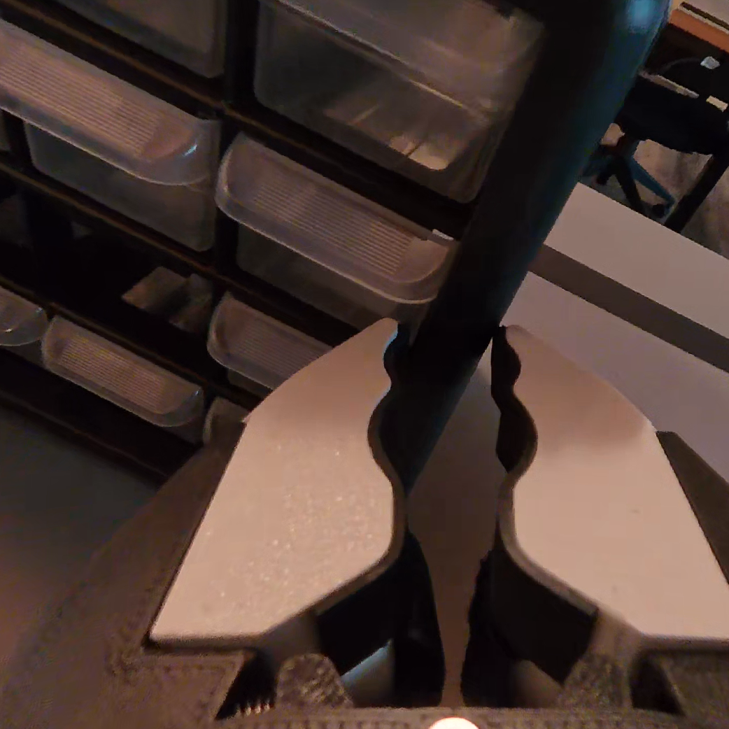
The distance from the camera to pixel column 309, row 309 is 0.156 metres.
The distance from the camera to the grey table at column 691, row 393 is 0.353 metres.
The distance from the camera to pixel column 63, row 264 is 0.204 metres.
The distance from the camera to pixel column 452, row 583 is 0.231 metres.
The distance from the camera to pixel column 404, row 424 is 0.147 metres.
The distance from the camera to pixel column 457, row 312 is 0.119 metres.
